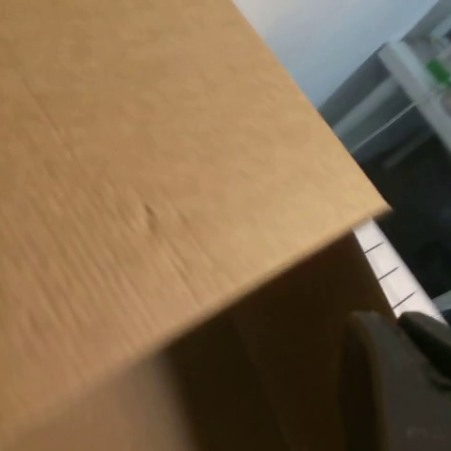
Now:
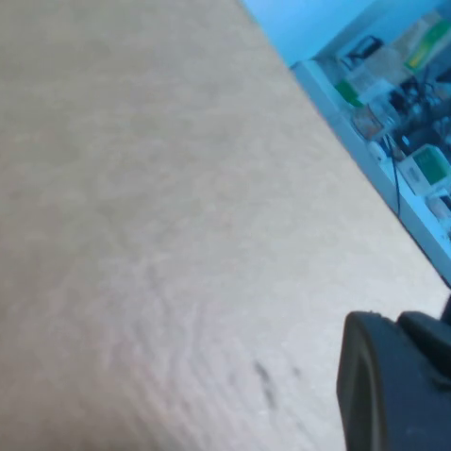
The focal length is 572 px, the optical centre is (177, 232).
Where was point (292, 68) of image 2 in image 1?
[378, 50]
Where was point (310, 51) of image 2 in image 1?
[398, 32]
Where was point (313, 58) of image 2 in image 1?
[403, 40]
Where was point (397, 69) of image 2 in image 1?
out of view
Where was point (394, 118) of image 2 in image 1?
out of view
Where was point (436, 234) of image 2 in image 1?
out of view
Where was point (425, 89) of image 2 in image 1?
out of view
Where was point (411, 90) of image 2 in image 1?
out of view
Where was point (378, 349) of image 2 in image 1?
on the gripper
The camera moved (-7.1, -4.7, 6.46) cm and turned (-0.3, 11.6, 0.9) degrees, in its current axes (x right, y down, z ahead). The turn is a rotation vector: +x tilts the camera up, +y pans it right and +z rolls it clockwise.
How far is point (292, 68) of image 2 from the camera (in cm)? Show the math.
Same point in image 1: (378, 50)
Lens distortion: small
Corrected for the turn = (378, 50) rotated by (0.3, -11.6, -0.9) degrees = (252, 53)
Disparity in x = 252 - 292 = -40 px
Pixels from centre = 252 - 177 = 75 px
Depth = (focal length * move right - pixels from centre * move ahead) / disparity = (572 * (-7.1) - 75 * 6.46) / (-40) = (-4061.2 - 484.5) / (-40) = -4545.7 / (-40) = 113.6 cm
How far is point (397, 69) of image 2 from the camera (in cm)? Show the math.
Same point in image 1: out of view, so can't triangulate
Estimated depth ≈ 122.3 cm
